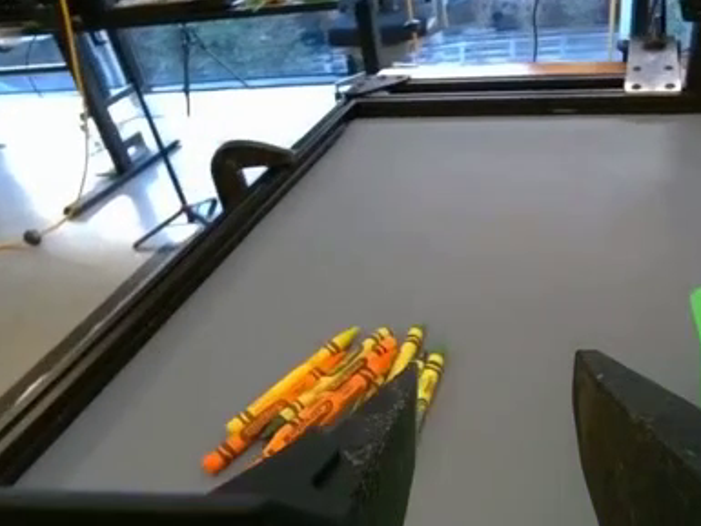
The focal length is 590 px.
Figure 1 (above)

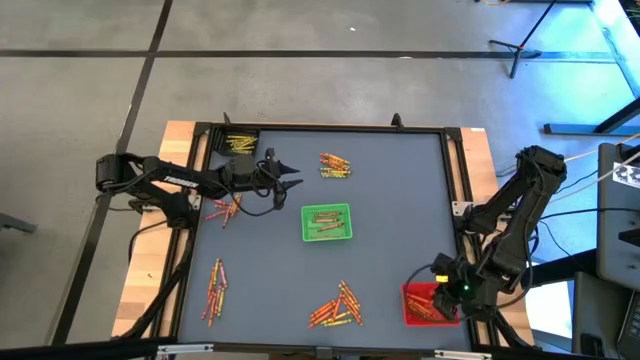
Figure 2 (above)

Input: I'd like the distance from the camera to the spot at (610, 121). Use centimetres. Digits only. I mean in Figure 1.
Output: 52.4
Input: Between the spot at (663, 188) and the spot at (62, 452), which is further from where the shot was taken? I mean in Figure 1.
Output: spot at (663, 188)
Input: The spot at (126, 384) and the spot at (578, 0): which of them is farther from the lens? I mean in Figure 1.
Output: spot at (578, 0)
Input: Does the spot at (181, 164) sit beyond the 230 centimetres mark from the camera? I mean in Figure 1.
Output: yes
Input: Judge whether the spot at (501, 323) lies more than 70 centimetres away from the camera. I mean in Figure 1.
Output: no
